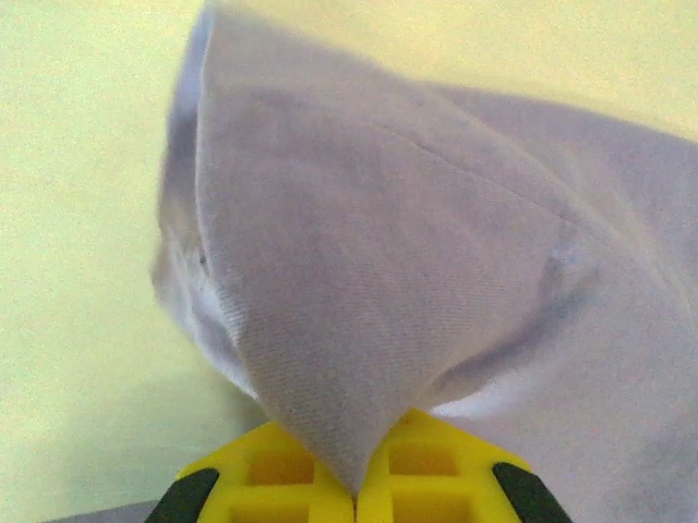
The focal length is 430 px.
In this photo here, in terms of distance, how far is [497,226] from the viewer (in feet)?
0.510

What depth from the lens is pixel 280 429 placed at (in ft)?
0.247

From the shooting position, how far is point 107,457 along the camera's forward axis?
154mm

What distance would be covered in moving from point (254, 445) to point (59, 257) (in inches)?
4.81

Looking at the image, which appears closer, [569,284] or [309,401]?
[309,401]

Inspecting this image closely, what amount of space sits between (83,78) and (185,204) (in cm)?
5.7

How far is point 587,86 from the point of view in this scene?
162 millimetres

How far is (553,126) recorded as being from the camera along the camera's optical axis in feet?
0.530

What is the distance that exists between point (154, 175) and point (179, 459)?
103mm

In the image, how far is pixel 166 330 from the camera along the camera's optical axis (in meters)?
0.154

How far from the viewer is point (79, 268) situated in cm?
15.1

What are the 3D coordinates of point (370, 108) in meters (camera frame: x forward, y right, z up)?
(0.150, 0.007, 0.053)

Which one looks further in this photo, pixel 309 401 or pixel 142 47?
pixel 142 47

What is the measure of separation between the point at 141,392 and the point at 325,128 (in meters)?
0.115

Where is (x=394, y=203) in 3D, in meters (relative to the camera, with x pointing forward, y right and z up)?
(0.142, 0.015, 0.019)

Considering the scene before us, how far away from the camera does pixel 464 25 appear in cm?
15.7

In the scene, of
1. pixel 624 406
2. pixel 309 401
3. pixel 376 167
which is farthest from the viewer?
pixel 624 406
